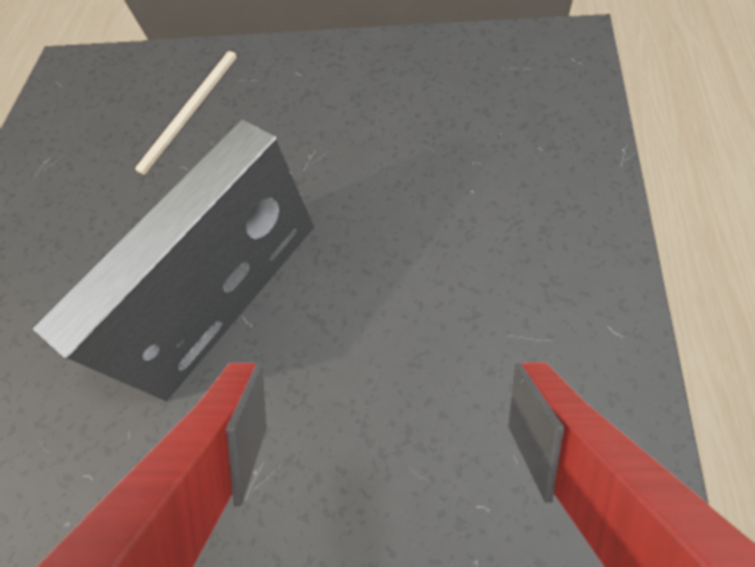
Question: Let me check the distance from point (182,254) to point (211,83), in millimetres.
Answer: Approximately 279 mm.

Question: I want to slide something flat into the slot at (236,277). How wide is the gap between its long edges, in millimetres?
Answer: Approximately 14 mm.

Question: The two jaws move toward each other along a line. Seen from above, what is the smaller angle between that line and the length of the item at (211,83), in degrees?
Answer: Approximately 64°.

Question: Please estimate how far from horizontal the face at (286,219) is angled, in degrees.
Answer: Approximately 90°.

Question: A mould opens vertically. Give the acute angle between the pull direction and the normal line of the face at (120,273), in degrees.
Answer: Approximately 0°.

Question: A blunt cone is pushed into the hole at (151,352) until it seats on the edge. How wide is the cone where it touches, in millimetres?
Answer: Approximately 12 mm.

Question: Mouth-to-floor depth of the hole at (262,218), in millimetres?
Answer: Approximately 6 mm.

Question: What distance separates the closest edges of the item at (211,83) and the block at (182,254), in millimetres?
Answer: Approximately 148 mm.

